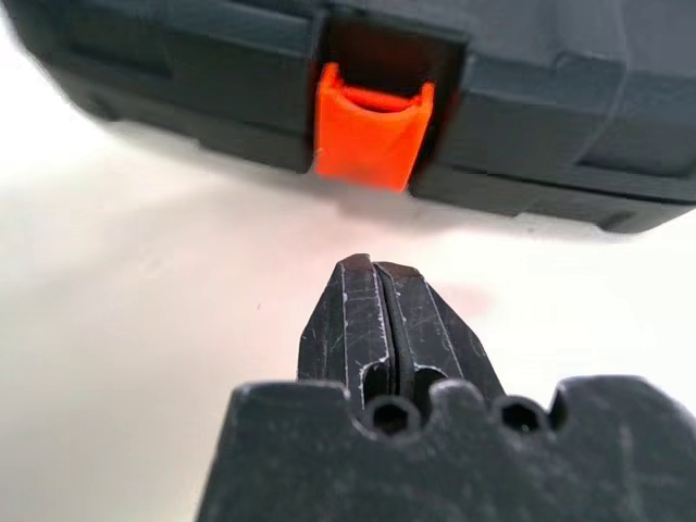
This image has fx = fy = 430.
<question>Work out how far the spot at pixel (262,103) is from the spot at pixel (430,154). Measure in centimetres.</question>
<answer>4 centimetres.</answer>
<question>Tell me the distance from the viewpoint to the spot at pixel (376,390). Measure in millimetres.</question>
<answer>63 millimetres.</answer>
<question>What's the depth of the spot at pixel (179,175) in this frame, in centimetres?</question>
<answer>14 centimetres.</answer>
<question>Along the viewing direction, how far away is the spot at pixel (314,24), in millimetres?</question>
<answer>89 millimetres.</answer>
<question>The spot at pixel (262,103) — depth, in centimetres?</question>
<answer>11 centimetres.</answer>
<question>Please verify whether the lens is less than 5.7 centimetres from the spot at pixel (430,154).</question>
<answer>No.</answer>
